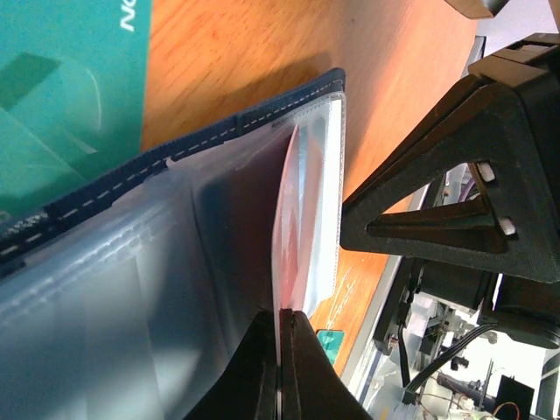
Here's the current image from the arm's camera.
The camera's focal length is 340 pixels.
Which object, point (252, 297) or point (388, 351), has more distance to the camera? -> Point (388, 351) is further.
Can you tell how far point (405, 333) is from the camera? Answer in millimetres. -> Looks like 357 millimeters.
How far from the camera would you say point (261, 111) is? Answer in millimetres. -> Maybe 89 millimeters.
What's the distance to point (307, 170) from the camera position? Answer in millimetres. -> About 117 millimeters from the camera.
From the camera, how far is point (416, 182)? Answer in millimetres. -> Point (416, 182) sits about 119 millimeters away.
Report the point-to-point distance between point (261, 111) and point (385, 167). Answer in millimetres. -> Approximately 66 millimeters.
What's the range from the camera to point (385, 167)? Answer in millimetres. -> It's about 135 millimeters away.
